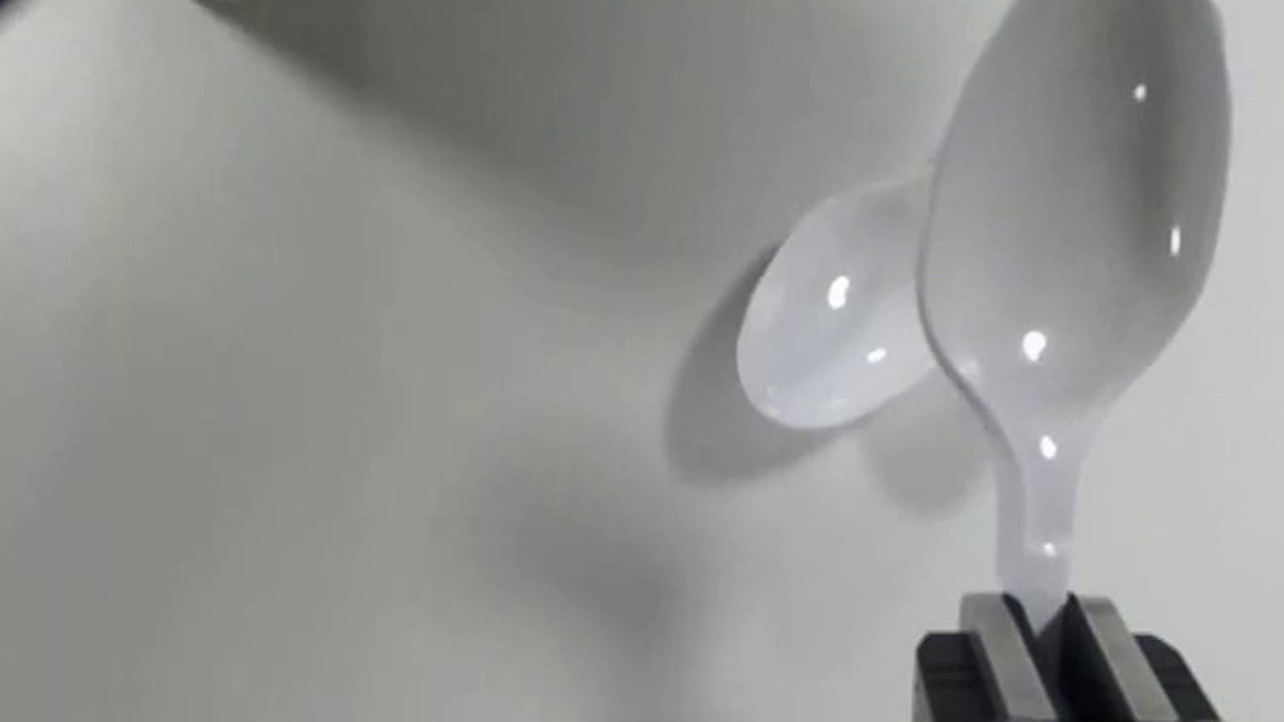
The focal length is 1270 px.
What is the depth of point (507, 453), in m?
0.250
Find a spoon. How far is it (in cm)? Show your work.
Location: (1085, 146)
Edges: (927, 223), (1186, 317)
Span in pixels = √((1186 - 927)² + (317 - 223)²) = 276 px
True span ≈ 3.6 cm
Depth = focal length × true span / span in pixels = 1270 × 3.6 / 276 = 16.6 cm
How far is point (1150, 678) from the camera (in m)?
0.142
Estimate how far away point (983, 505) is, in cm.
23.7
